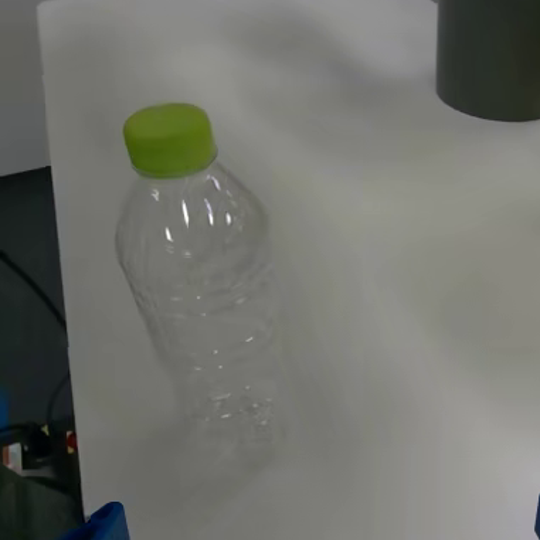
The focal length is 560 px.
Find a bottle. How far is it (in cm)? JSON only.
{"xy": [206, 306], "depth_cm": 23.2}
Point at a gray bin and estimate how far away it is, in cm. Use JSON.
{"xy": [518, 9], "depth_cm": 53.2}
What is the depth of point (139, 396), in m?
0.365
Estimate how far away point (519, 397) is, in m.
0.368
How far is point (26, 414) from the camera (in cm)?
124.6
